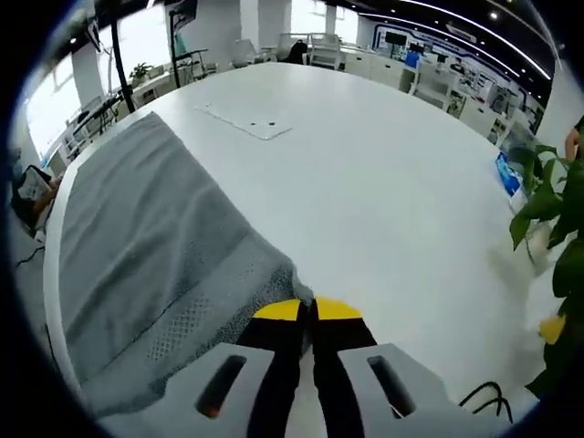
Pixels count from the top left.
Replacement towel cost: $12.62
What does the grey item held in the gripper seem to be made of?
It seems to be made of soft, towel-like fabric.
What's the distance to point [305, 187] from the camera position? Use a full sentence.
Along the camera's viewing axis, point [305, 187] is 21.1 cm out.
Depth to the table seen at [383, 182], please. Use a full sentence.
In camera coordinates, the table seen at [383, 182] has a depth of 22.1 cm.
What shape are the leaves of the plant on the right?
The leaves are broad ovals that narrow to a point.
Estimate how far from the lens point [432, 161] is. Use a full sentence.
Point [432, 161] lies at roughly 26.1 cm from the camera.
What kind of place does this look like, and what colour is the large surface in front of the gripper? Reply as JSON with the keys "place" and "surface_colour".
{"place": "office or lab", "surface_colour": "white"}
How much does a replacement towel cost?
$12.62
